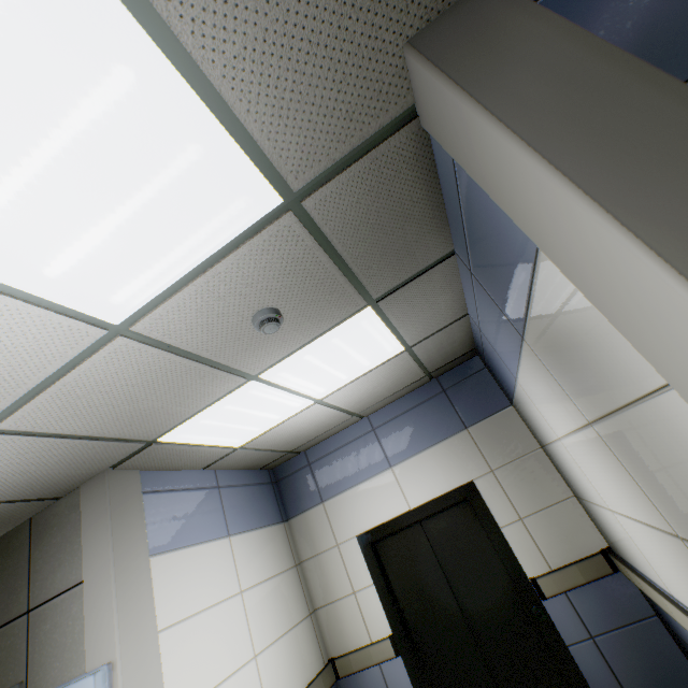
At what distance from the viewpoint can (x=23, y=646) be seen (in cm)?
254

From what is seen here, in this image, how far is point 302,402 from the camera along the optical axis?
10.5 ft

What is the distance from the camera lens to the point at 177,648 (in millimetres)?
2514

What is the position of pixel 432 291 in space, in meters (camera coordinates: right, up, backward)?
(0.63, 0.37, -2.45)

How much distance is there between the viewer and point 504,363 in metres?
2.77

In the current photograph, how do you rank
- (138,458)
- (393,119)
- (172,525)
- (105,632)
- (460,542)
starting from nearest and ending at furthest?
(393,119) < (105,632) < (138,458) < (172,525) < (460,542)

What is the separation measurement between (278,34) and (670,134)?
0.97 metres

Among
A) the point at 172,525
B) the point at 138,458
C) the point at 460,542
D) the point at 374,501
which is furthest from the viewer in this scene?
the point at 374,501

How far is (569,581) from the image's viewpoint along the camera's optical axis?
10.3ft

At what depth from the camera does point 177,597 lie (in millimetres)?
2713

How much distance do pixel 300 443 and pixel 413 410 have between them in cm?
145

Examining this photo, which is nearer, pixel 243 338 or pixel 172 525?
pixel 243 338

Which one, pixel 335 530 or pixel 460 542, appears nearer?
pixel 460 542

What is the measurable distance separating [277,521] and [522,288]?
4050 mm

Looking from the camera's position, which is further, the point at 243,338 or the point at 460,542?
the point at 460,542

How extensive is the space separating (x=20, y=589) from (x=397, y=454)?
3.56 metres

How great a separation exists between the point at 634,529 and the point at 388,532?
8.19 feet

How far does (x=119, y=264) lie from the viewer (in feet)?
4.34

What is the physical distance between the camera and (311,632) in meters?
3.75

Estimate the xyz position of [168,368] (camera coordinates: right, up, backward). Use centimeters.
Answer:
(-101, -14, -197)

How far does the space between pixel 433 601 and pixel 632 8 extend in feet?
14.8

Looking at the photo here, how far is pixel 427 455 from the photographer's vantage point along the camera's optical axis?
400cm

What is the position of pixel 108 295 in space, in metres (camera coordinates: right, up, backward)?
(-0.97, 0.20, -1.41)
